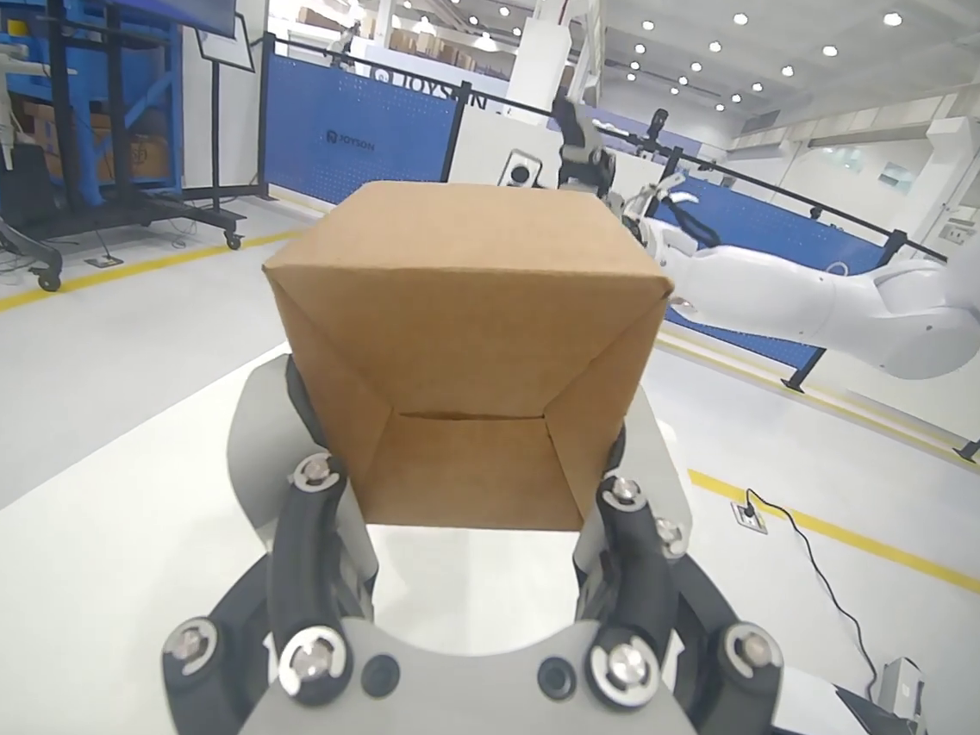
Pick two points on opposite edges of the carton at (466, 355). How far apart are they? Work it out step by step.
True span ≈ 8.2 cm
Endpoints: (292, 347), (645, 364)
Apparent span = √((645 - 292)² + (364 - 347)²) = 353 px
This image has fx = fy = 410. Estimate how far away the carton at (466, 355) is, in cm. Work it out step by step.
Depth = focal length × true span / apparent span = 410 × 8.2 / 353 = 9.5 cm
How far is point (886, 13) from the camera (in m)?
3.401
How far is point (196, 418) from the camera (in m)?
0.399
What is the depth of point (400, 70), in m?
2.698
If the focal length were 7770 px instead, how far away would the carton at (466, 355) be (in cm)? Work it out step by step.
Depth = focal length × true span / apparent span = 7770 × 8.2 / 353 = 180.5 cm
